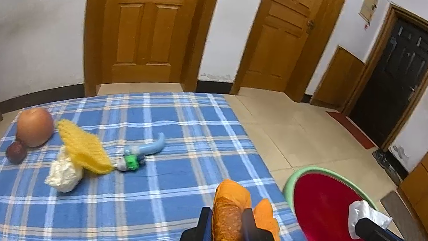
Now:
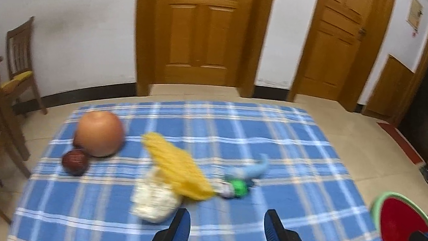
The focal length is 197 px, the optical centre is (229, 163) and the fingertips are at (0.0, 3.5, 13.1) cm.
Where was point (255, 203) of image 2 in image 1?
[148, 175]
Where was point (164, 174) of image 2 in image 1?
[67, 149]
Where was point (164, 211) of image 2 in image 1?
[66, 180]
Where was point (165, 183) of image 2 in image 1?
[67, 157]
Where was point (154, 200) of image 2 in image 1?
[60, 172]
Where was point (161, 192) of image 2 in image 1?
[65, 165]
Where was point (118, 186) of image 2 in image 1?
[44, 168]
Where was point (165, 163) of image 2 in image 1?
[68, 141]
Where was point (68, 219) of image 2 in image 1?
[9, 198]
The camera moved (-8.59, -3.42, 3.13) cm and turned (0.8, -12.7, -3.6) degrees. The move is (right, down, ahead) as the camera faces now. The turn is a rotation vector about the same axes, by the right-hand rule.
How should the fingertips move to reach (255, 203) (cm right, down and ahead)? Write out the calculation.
Same point in image 1: (148, 175)
Lens distortion: too large to triangulate
Depth ≈ 23.7 cm
Right of the camera = (x - centre x) · depth / focal length = (255 - 229) · 23.7 / 197 = 3.1 cm
Down from the camera = (y - centre y) · depth / focal length = (203 - 163) · 23.7 / 197 = 4.8 cm
Offset = (right, down, depth) - fingertips = (3.1, 4.8, 23.7) - (0.0, 3.5, 13.1) = (3.1, 1.3, 10.6) cm
Between the fingers? no
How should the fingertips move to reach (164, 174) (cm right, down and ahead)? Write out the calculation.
Same point in image 1: (67, 149)
Lens distortion: too large to triangulate
Depth ≈ 17.8 cm
Right of the camera ≈ -6.2 cm
Down from the camera ≈ 1.0 cm
Offset = (right, down, depth) - fingertips = (-6.2, 1.0, 17.8) - (0.0, 3.5, 13.1) = (-6.2, -2.5, 4.7) cm
Between the fingers? no
